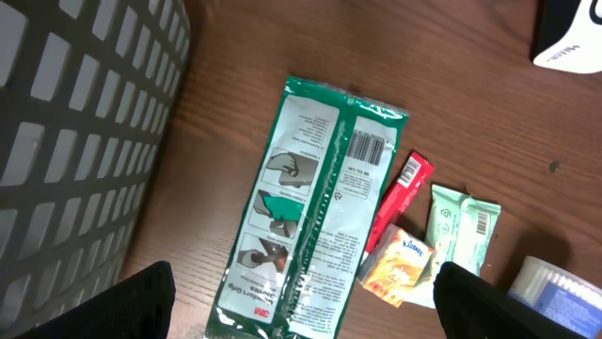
Right now, the green packet at x=333, y=142 is 24 centimetres from the gripper tips.
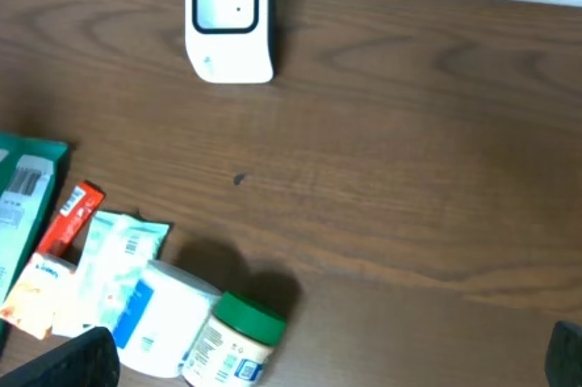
Right now, the green cap is 29 centimetres from the gripper tips.
